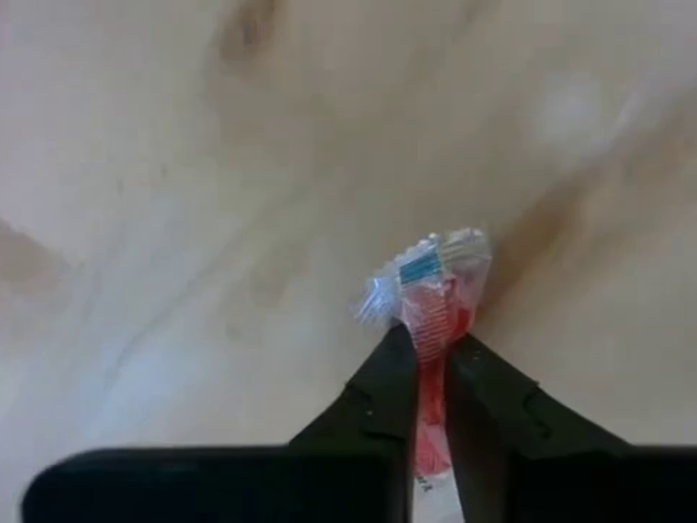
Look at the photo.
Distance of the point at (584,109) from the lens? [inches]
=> 3.0 in
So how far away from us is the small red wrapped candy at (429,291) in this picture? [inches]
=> 3.6 in
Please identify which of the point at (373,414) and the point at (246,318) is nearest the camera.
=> the point at (373,414)
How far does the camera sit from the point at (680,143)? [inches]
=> 3.0 in
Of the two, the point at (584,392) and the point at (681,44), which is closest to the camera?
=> the point at (681,44)
